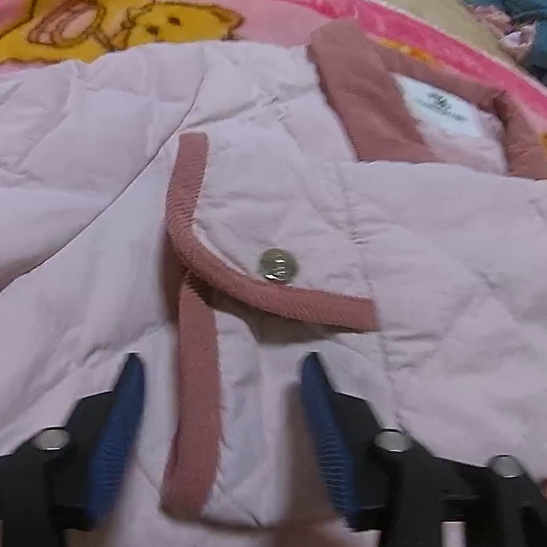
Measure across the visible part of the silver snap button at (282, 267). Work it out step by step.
True span ≈ 1.4 cm
Opposite edges: (259, 259), (297, 272)
Apparent span = sqrt((297 - 259)^2 + (272 - 259)^2) = 40 px
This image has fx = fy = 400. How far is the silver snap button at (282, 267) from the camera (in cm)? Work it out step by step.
Depth = focal length * true span / apparent span = 400 * 1.4 / 40 = 14.0 cm
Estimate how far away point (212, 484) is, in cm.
10.0
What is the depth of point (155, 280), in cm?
15.1
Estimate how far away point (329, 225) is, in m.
0.156
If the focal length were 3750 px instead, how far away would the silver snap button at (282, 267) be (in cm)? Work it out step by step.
Depth = focal length * true span / apparent span = 3750 * 1.4 / 40 = 131.2 cm
